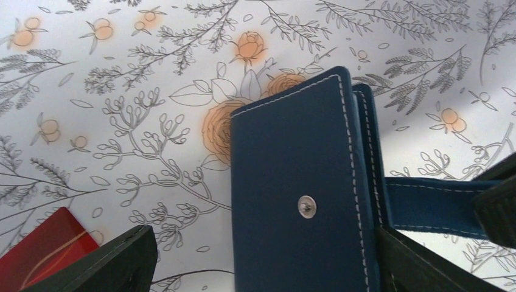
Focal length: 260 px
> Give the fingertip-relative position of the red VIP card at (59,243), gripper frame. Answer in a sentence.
To touch the red VIP card at (59,243), the robot must shift its gripper 109 mm to the left, 35 mm down and 31 mm forward.
